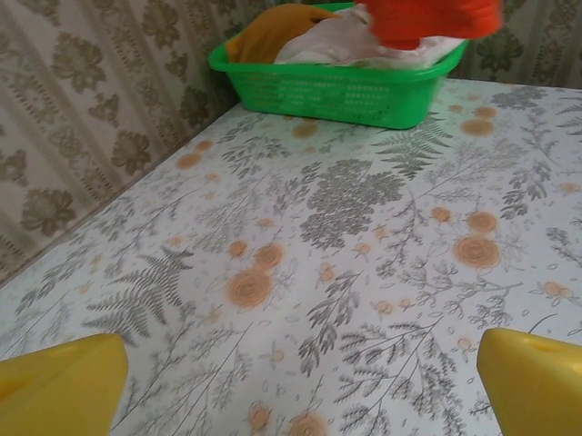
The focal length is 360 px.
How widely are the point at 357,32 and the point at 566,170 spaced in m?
0.30

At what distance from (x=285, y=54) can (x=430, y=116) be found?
0.22 metres

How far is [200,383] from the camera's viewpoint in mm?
288

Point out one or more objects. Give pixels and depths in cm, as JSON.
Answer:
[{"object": "white shirt", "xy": [327, 41], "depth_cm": 47.4}, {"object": "mustard shirt", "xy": [273, 27], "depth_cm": 51.4}, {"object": "basket", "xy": [336, 91], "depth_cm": 47.3}]

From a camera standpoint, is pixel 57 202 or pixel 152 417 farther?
pixel 57 202

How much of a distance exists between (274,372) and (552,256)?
26.5cm

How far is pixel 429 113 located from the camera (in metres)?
0.51

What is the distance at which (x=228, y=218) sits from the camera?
16.78 inches

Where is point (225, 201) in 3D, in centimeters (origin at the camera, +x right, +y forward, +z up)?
(-8.8, 45.0, 2.2)

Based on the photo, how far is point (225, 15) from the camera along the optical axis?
2.007ft

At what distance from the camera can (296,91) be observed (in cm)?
50.9

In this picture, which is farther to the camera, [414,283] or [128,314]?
[128,314]

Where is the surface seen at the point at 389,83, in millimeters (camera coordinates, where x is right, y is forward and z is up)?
(115, 423, 163)

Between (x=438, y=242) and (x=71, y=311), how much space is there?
38.1cm

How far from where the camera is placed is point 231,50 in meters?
0.57

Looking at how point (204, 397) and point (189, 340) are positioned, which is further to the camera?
point (189, 340)

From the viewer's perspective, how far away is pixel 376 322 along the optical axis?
0.30 meters

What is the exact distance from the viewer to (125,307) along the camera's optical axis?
14.05 inches
